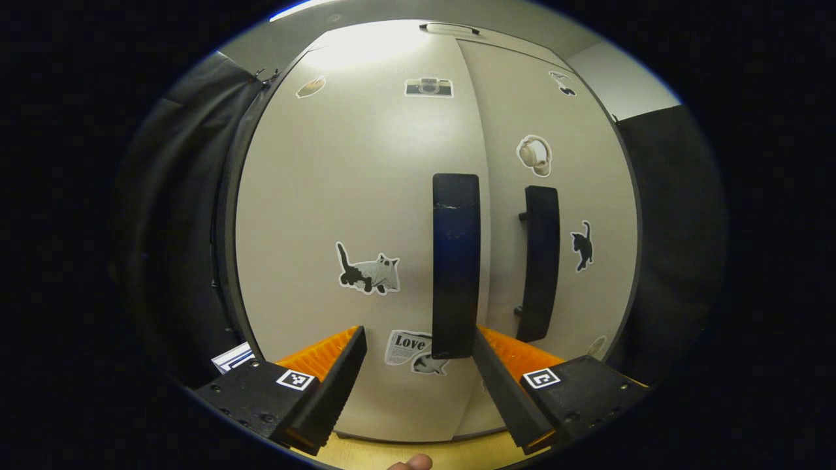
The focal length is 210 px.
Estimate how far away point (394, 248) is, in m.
0.155
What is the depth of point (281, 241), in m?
0.156
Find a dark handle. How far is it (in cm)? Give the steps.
Location: (457, 222)
Endpoints: (433, 266), (479, 266)
Size in pixels = 479 - 433 = 46 px
True size ≈ 2.8 cm
Distance = focal length · true size / size in pixels = 210 · 2.8 / 46 = 12.8 cm
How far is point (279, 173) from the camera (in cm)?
15.7
